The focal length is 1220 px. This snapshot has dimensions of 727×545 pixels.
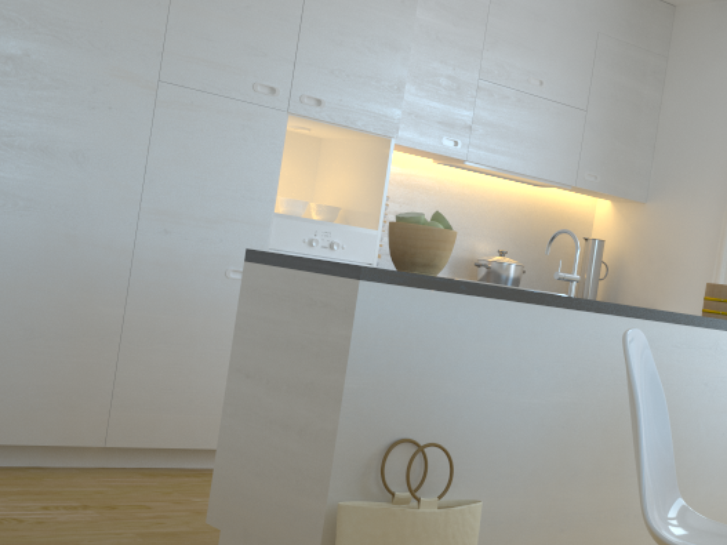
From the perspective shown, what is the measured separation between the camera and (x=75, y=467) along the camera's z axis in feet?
16.2

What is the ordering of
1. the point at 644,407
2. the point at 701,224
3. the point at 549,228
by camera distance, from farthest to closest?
the point at 549,228, the point at 701,224, the point at 644,407

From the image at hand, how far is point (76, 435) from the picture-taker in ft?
15.8

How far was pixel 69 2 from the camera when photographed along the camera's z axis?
4648 mm

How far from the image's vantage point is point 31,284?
4.66 metres

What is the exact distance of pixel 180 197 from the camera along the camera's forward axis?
16.3 feet

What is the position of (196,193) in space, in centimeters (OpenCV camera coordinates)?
(-67, -32, 502)

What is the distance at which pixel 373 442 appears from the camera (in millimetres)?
3383

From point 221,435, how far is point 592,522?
1238 mm

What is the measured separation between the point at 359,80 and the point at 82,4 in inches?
50.7

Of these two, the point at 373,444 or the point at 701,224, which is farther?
the point at 701,224

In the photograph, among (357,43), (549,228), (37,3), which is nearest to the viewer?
(37,3)

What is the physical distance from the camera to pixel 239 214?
515 cm

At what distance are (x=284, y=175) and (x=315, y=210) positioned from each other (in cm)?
31

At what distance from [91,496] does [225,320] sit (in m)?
1.01

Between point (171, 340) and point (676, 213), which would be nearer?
point (171, 340)

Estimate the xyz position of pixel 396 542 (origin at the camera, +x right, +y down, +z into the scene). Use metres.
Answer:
(0.09, 0.73, 3.28)

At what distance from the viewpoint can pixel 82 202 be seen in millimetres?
4743

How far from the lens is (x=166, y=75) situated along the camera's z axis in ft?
16.1

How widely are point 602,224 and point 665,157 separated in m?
0.58

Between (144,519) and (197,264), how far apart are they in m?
1.24

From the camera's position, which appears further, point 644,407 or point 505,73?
point 505,73

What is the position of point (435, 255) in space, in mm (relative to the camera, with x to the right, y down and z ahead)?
(210, -48, 3554)
